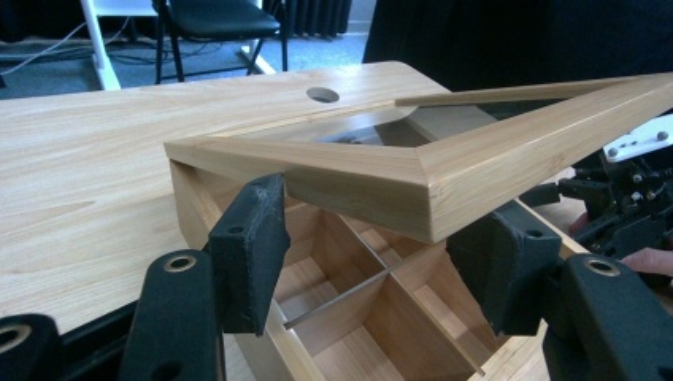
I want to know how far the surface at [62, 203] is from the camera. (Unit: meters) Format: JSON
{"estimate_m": 0.286}

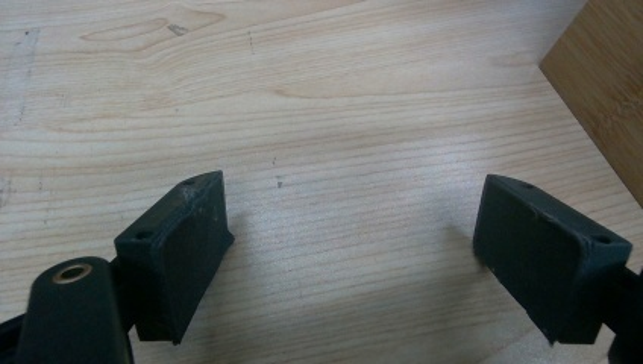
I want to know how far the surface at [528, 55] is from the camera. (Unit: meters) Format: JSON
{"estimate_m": 0.138}

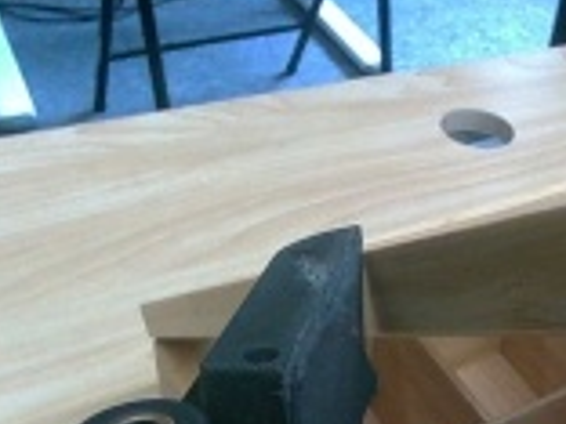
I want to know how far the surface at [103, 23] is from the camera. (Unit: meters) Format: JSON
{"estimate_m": 1.454}

